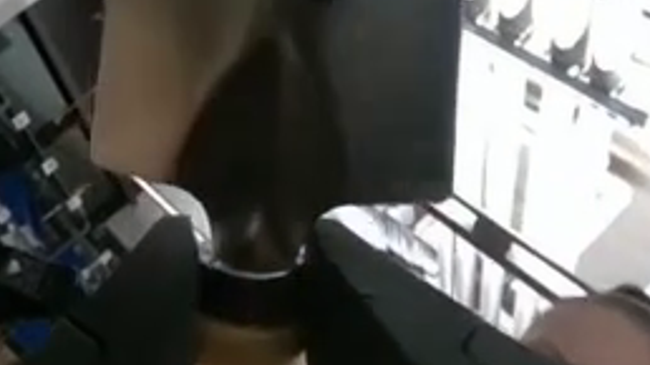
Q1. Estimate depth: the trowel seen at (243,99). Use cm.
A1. 9.7 cm

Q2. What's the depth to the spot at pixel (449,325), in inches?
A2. 3.0 in

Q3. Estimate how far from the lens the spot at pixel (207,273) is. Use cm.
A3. 9.6 cm

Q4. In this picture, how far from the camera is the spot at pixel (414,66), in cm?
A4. 10.2 cm

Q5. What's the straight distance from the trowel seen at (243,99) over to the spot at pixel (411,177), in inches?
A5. 0.9 in

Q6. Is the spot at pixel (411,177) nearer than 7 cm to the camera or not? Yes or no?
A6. No

